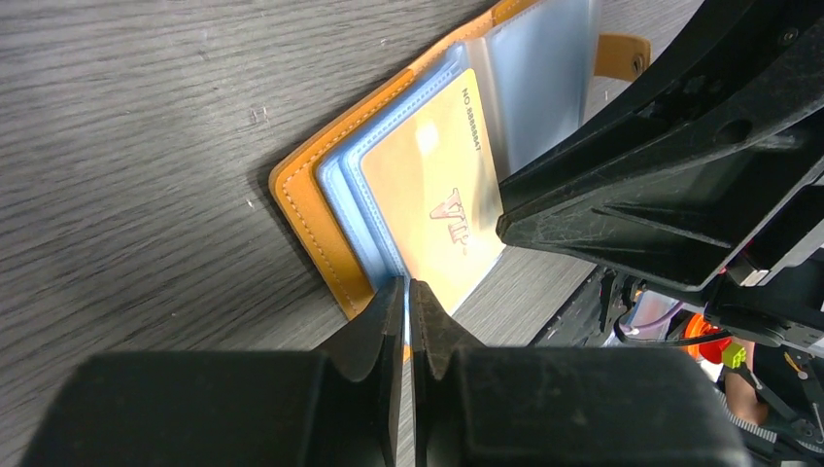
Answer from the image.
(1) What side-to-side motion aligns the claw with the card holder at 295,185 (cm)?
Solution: Taken left-right from the claw, the card holder at 295,185 is located 2.7 cm left.
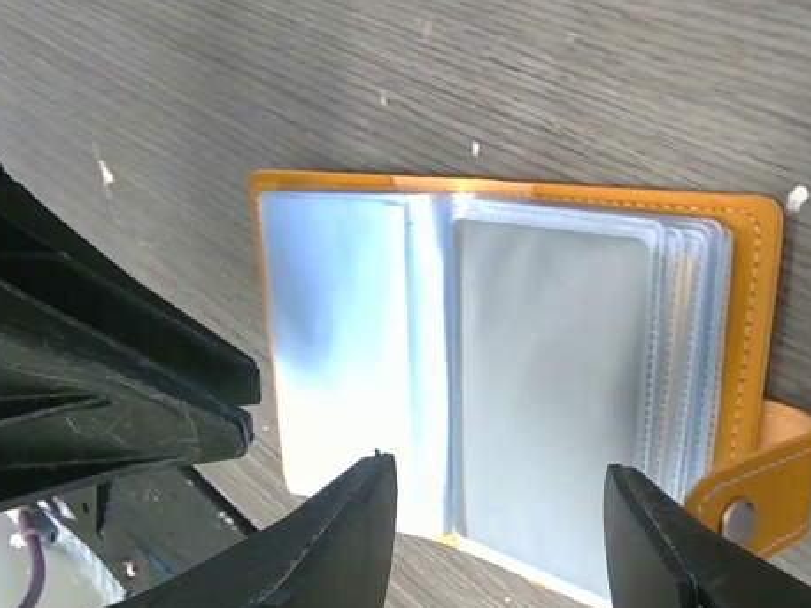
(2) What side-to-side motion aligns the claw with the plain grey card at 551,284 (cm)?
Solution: Taken left-right from the claw, the plain grey card is located 1.3 cm right.
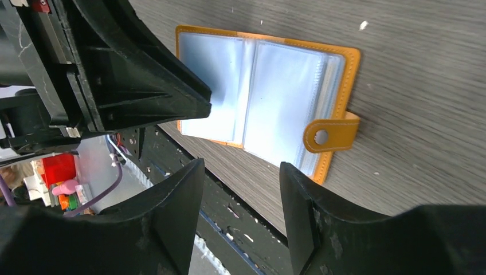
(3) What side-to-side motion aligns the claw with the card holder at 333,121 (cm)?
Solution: Taken left-right from the claw, the card holder at 333,121 is located 5.7 cm right.
